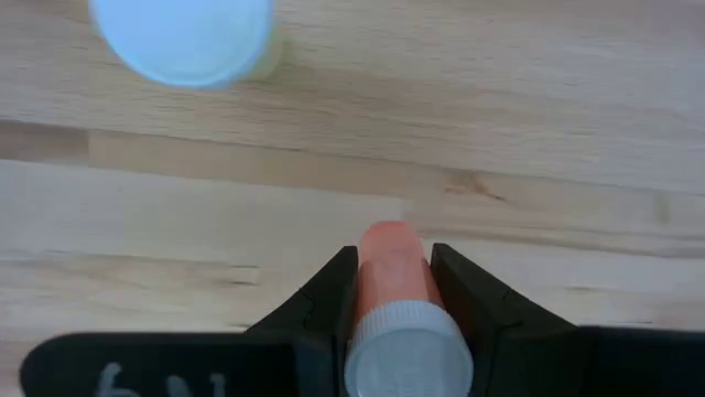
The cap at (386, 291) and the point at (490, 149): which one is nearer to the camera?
the cap at (386, 291)
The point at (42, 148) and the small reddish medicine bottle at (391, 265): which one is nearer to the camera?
the small reddish medicine bottle at (391, 265)
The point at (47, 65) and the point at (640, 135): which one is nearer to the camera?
the point at (47, 65)
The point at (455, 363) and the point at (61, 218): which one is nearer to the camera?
the point at (455, 363)
